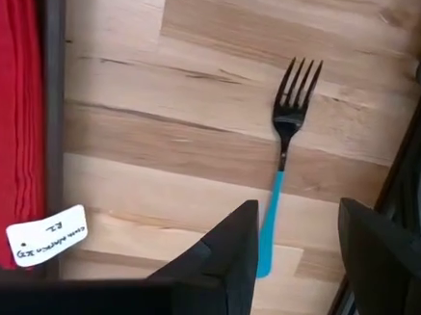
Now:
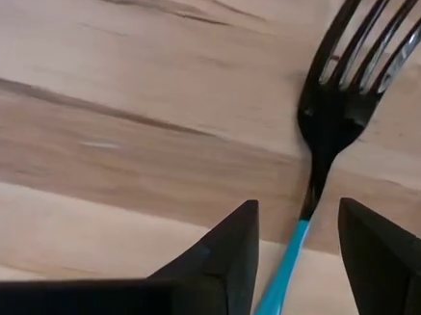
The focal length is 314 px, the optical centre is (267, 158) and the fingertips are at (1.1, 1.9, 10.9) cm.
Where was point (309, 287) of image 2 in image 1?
[287, 221]
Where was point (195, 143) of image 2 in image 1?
[227, 136]
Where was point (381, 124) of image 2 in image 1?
[309, 121]
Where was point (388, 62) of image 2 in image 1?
[307, 95]
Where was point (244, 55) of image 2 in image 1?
[247, 95]
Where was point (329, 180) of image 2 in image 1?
[289, 151]
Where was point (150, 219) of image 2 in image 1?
[202, 180]
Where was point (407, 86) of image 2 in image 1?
[318, 104]
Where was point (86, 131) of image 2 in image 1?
[174, 134]
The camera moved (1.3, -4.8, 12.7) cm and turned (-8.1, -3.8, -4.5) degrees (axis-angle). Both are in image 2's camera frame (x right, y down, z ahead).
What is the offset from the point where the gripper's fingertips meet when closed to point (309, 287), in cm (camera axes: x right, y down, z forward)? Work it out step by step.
In image 1: (287, 221)
Lens distortion: small
Corrected for the turn = (287, 221) rotated by (8.1, 3.8, 4.5) degrees = (304, 178)
Disparity in y = 178 - 287 = -109 px
Pixels from centre = 178 - 158 = 20 px
Depth = (focal length * move down - pixels from centre * move ahead) / disparity = (314 * (-4.8) - 20 * 12.7) / (-109) = (-1507.2 - 254) / (-109) = -1761.2 / (-109) = 16.2 cm
Right of the camera = (x - centre x) * depth / focal length = (309 - 267) * 16.2 / 314 = 2.2 cm
Down from the camera = (y - centre y) * depth / focal length = (287 - 158) * 16.2 / 314 = 6.7 cm
Offset = (right, down, depth) - fingertips = (2.2, 6.7, 16.2) - (1.1, 1.9, 10.9) = (1.1, 4.8, 5.3) cm
Would the fingertips close on that exact spot? no
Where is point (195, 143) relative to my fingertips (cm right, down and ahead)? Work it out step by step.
In image 1: (227, 136)
Lens distortion: small
Corrected for the turn = (227, 136) rotated by (8.1, 3.8, 4.5) degrees = (251, 89)
Disparity in x = 251 - 195 = 56 px
Pixels from centre = 251 - 267 = -16 px
Depth = (focal length * move right - pixels from centre * move ahead) / disparity = (314 * 1.3 - (-16) * 12.7) / 56 = (408.2 - (-203.2)) / 56 = 611.4 / 56 = 10.9 cm
Right of the camera = (x - centre x) * depth / focal length = (195 - 267) * 10.9 / 314 = -2.5 cm
Down from the camera = (y - centre y) * depth / focal length = (143 - 158) * 10.9 / 314 = -0.5 cm
Offset = (right, down, depth) - fingertips = (-2.5, -0.5, 10.9) - (1.1, 1.9, 10.9) = (-3.6, -2.4, 0.0) cm
Would the fingertips close on that exact spot? no
